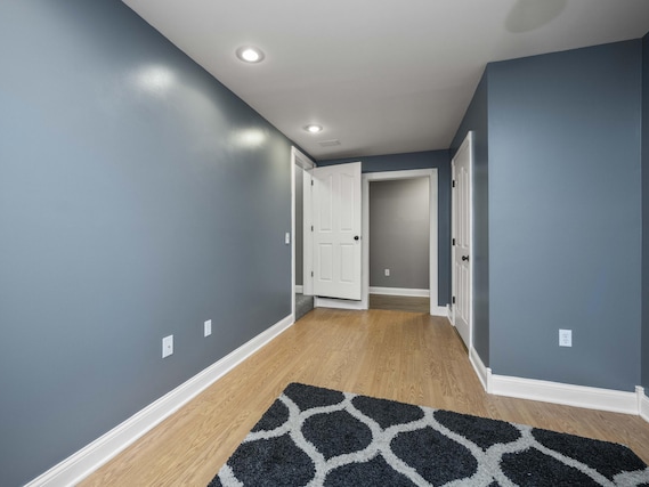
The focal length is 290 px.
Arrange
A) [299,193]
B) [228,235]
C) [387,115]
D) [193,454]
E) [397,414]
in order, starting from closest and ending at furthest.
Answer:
[193,454]
[397,414]
[228,235]
[387,115]
[299,193]

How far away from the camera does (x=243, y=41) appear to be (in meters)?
1.79

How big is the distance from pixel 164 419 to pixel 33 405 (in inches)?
29.7

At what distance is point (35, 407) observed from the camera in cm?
112

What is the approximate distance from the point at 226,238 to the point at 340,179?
228cm

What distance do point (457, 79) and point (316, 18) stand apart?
1265 millimetres

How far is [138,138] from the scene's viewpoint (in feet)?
5.17

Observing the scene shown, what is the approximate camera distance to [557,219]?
1.98 m

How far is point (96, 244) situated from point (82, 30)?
98 cm

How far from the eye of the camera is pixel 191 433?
5.24 feet

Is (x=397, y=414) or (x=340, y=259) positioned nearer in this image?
(x=397, y=414)

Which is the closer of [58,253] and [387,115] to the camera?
[58,253]

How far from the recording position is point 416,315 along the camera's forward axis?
415 centimetres

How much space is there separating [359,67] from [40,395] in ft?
8.28

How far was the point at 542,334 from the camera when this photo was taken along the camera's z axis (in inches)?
79.6

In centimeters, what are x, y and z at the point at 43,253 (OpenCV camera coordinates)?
(-114, 4, 115)

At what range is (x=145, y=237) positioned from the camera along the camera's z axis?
63.8 inches

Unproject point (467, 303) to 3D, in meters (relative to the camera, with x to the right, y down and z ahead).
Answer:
(1.34, 0.57, 2.82)

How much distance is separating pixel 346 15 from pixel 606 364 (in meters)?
2.62

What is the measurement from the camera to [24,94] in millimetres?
1092

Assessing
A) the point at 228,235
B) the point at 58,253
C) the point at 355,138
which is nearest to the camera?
the point at 58,253

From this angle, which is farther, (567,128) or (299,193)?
(299,193)

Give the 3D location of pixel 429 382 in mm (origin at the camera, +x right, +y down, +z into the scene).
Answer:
(776, 1036, 2218)
